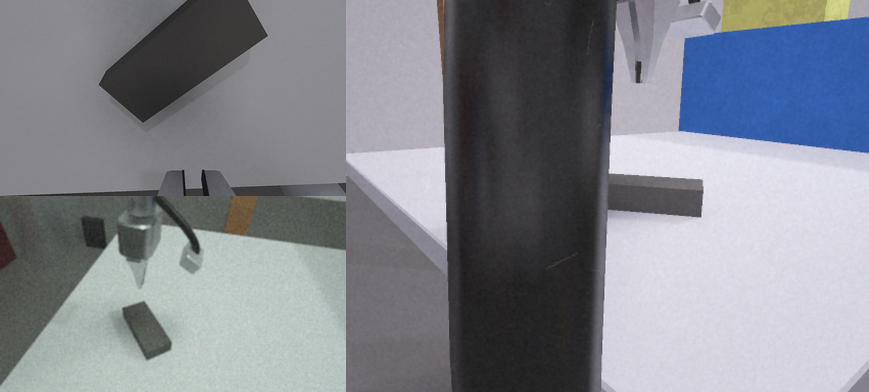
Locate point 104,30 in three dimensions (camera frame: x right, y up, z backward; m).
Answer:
(-0.064, 0.063, -0.197)

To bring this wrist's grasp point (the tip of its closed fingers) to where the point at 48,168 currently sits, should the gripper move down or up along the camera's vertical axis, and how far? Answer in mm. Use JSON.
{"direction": "down", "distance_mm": 63}

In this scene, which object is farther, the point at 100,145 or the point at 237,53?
the point at 100,145

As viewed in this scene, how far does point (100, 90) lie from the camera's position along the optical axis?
0.232 m

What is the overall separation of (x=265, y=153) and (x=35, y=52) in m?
0.301

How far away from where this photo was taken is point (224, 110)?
0.251 metres

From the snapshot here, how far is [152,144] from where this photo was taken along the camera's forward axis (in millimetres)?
278

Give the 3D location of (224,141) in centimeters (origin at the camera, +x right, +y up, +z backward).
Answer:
(6.7, -5.7, -27.8)

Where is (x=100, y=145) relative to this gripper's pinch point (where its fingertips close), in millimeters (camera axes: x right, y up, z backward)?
(-104, -27, -180)

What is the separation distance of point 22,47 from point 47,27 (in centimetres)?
3.6

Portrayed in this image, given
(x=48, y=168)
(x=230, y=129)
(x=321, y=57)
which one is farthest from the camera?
(x=48, y=168)

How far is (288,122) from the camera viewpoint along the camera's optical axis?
26.4 centimetres

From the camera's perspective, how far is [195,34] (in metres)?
0.171

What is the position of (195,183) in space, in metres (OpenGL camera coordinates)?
(0.035, -0.132, -0.325)

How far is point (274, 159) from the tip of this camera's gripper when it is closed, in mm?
251

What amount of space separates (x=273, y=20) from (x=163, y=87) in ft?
0.395

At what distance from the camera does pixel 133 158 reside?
0.291m

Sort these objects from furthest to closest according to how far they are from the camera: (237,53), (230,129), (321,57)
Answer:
(230,129) > (321,57) > (237,53)

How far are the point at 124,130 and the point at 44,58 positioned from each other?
0.116m

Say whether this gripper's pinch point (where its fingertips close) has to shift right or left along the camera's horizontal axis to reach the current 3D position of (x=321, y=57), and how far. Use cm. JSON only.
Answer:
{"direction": "right", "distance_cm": 14.5}

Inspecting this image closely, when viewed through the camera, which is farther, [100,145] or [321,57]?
[100,145]

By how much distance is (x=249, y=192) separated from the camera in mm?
1654

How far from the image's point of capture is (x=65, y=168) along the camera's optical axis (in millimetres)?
298

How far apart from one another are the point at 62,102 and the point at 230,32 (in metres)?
0.192

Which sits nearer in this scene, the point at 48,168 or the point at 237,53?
the point at 237,53

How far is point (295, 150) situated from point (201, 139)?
13.5cm

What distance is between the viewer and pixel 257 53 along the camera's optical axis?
214 millimetres
